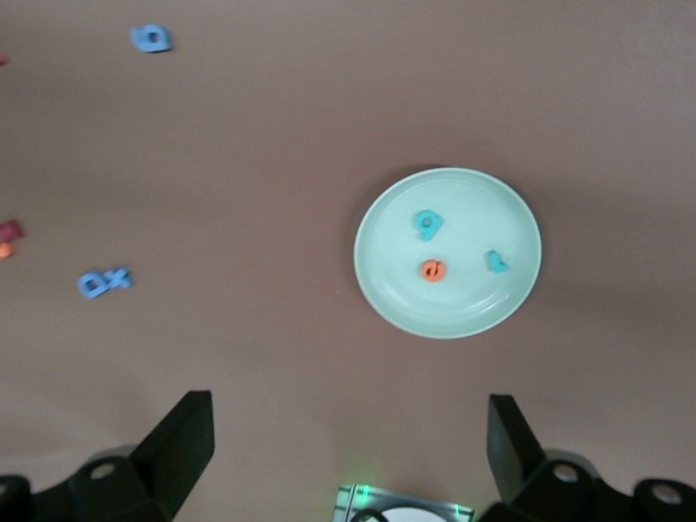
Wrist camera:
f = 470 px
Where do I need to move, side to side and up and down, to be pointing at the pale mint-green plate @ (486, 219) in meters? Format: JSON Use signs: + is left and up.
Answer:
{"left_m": -0.122, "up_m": 0.036}
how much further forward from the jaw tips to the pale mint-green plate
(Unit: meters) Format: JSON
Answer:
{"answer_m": 0.345}
